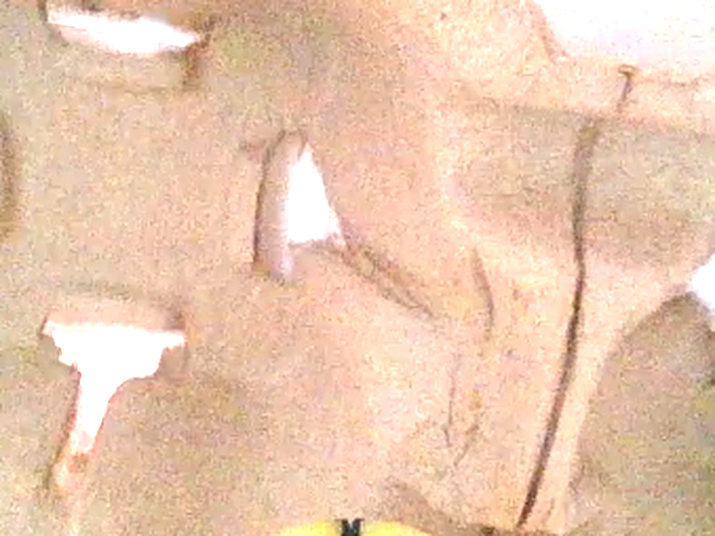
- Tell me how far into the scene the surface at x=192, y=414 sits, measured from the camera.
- 134 millimeters.
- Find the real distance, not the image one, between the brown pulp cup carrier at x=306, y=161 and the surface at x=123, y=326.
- 42 millimeters.
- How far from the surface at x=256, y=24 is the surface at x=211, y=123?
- 17 millimeters.
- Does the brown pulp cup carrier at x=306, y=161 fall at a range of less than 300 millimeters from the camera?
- Yes.
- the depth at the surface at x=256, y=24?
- 113 millimeters.
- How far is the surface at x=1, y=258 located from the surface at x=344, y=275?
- 58 millimeters.
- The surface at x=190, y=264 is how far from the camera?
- 132 millimeters.
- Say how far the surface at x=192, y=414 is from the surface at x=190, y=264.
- 24 millimeters.
